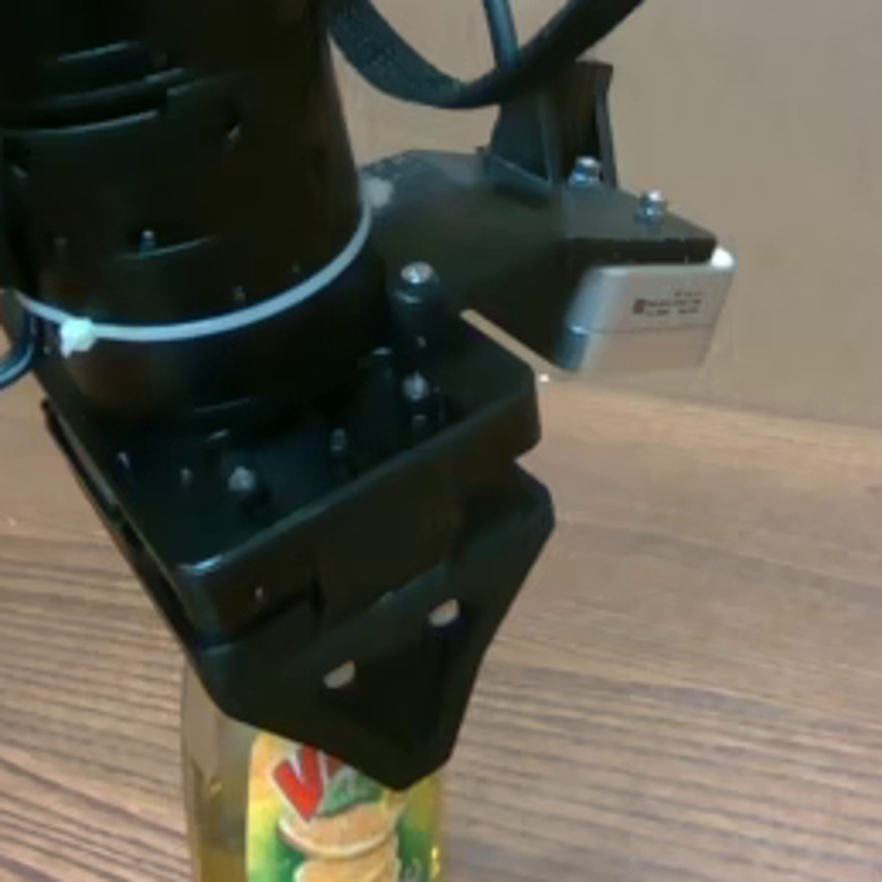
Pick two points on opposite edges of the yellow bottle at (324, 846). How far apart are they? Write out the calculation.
True size ≈ 6.0 cm
Endpoints: (192, 846), (437, 846)
Size in pixels = 437 - 192 = 245 px
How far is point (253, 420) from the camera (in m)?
0.173
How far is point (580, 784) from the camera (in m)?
0.357
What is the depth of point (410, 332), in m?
0.185
